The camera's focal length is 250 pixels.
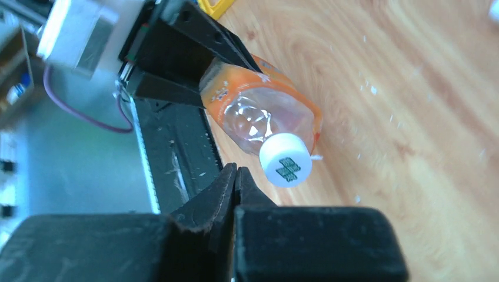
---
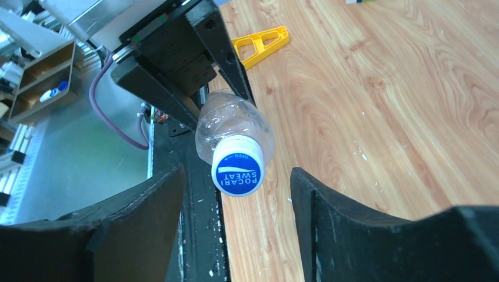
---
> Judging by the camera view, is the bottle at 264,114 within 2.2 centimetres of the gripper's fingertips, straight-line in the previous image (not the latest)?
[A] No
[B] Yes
A
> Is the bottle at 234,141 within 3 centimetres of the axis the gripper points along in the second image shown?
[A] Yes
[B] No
A
